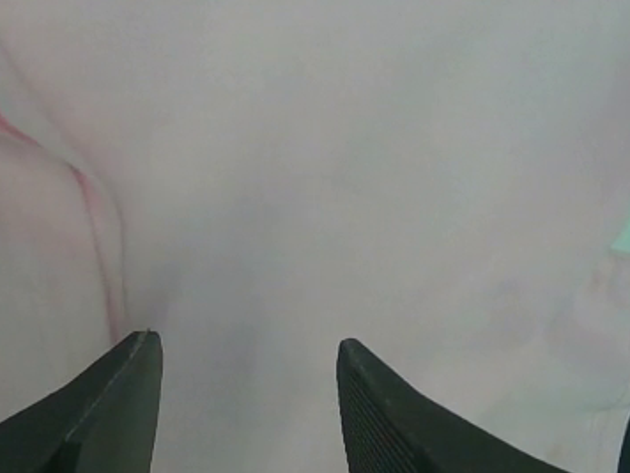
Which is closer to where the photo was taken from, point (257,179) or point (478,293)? point (257,179)
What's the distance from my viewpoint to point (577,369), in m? 0.284
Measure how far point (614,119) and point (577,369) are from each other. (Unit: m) 0.099
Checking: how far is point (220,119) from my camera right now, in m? 0.189
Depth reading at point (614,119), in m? 0.249
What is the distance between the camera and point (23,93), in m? 0.165
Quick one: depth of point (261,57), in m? 0.188
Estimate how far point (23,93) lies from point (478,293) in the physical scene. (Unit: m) 0.162
